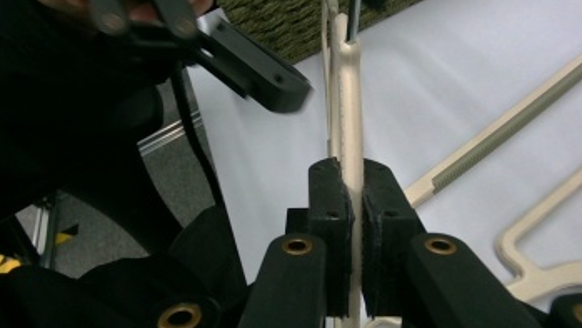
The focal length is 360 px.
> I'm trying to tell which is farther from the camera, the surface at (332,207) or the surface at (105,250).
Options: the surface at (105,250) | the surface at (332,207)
the surface at (105,250)
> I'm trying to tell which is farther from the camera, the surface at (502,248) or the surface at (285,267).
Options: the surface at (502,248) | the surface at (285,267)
the surface at (502,248)
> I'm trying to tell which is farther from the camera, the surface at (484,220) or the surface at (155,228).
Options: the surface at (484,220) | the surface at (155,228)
the surface at (155,228)
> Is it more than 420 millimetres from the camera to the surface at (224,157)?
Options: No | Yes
No
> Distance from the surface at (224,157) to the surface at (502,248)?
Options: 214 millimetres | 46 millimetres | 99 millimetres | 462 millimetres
214 millimetres
